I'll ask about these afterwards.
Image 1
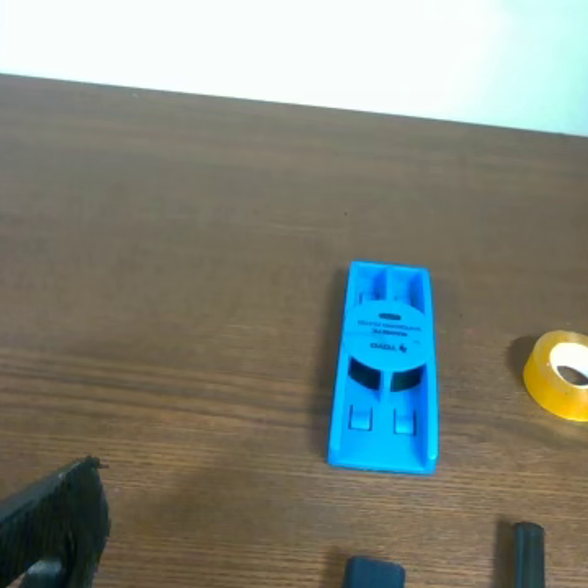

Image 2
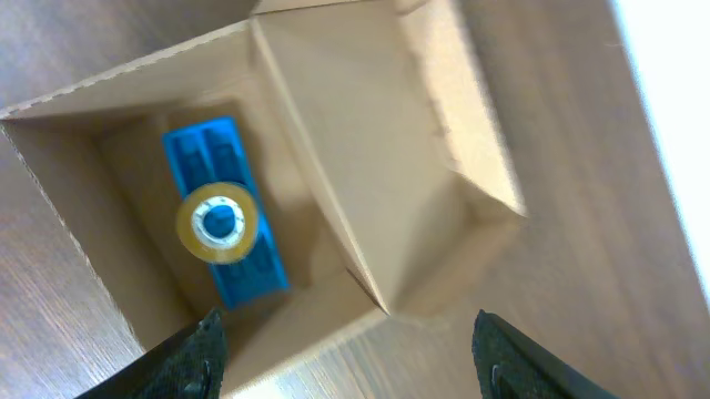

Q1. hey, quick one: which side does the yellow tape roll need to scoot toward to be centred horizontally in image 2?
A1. right

